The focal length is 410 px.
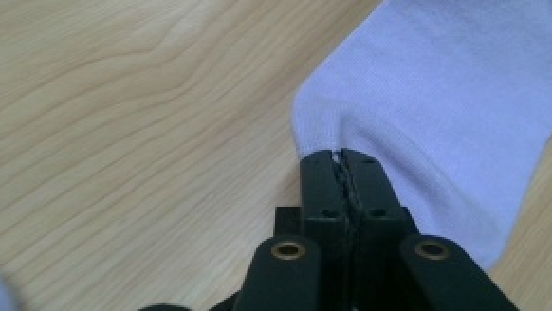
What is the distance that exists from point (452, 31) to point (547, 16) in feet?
0.128

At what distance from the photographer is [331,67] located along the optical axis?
139 mm

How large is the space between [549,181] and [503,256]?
4.3cm

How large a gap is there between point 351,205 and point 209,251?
0.255 feet

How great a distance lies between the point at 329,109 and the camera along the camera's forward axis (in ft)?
0.412

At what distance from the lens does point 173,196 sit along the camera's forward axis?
156mm

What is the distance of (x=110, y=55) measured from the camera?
0.187 m

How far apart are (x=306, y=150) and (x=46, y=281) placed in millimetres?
98

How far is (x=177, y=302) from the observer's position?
0.138 meters

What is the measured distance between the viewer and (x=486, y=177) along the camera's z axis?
13.9 centimetres

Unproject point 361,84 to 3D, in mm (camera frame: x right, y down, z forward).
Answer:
(29, -24, 137)

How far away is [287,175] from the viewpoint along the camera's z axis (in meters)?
0.163

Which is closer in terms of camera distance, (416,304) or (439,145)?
(416,304)

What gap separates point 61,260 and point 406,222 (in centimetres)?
12.1

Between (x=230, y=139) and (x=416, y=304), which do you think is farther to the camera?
(x=230, y=139)

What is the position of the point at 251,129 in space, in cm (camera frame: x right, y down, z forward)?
(-1.0, -1.1, 17.2)

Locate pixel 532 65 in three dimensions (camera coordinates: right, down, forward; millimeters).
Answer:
(104, -37, 162)

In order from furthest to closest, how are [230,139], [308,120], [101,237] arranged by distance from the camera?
[230,139] > [101,237] > [308,120]

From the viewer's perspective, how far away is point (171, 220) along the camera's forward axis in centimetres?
15.1

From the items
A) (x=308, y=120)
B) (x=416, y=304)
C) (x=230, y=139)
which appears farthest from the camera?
(x=230, y=139)

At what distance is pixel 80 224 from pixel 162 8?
0.111m

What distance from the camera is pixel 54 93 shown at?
6.91 inches

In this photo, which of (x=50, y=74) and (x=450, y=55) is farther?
(x=50, y=74)
